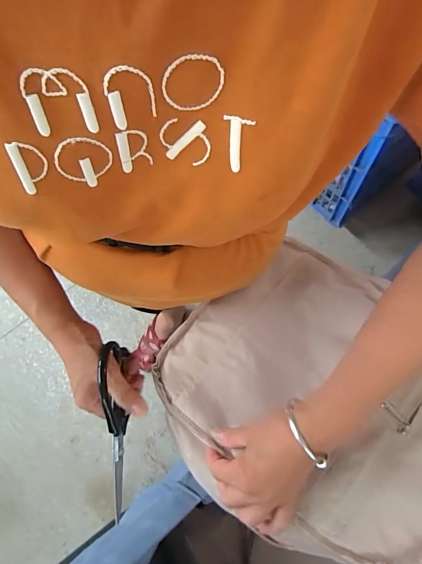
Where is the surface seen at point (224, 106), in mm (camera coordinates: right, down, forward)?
(7, -95, 196)

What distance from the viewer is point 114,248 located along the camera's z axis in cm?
34.0

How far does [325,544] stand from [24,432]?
1.101 metres

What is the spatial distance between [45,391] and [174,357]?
959 mm

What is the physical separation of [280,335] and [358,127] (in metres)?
0.276

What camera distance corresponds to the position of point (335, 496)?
1.194 feet

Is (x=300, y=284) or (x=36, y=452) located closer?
(x=300, y=284)

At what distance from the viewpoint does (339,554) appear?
0.356 meters

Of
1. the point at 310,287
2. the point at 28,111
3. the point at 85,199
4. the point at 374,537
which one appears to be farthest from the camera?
the point at 310,287

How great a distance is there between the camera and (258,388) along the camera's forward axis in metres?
0.418

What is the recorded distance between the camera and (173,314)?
4.006ft

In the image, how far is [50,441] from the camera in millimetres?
1149

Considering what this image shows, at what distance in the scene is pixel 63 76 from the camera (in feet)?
0.565

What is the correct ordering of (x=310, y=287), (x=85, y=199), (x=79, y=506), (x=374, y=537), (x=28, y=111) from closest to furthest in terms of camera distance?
1. (x=28, y=111)
2. (x=85, y=199)
3. (x=374, y=537)
4. (x=310, y=287)
5. (x=79, y=506)

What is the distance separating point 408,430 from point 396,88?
0.338 meters

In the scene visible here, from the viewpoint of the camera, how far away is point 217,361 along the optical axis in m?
0.440

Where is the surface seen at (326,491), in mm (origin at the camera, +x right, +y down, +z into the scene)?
(118, 212, 365)

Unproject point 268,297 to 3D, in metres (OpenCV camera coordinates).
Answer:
(0.076, 0.020, 0.477)

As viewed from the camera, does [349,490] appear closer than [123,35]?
No

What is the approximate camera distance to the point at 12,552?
102.6cm

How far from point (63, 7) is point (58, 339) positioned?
32.2 cm

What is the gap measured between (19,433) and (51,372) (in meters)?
0.204

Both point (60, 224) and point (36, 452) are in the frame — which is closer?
point (60, 224)
